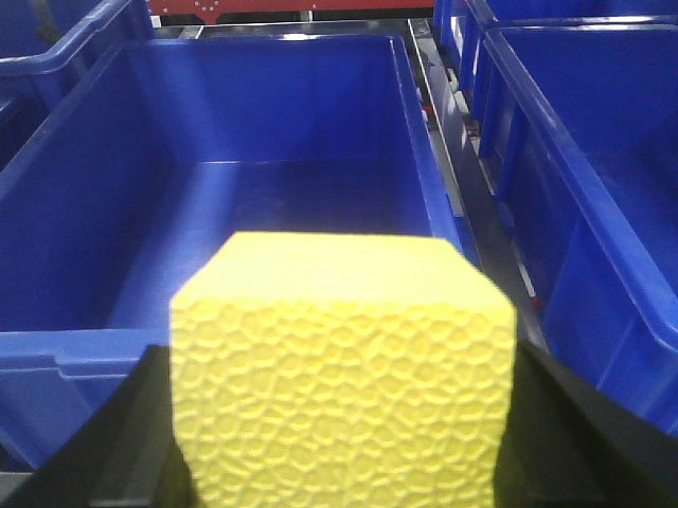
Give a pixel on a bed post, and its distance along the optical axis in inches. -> not in frame
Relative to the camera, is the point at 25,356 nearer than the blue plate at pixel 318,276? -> not visible
What's the straight distance from the point at 642,266 over to the point at 366,238 (inches)? Round it. -> about 11 inches
The yellow foam block at pixel 344,370 and the point at 181,467: distance (inches)? Round it. -> about 1 inch
Locate an empty blue bin with one point. -> 266,202
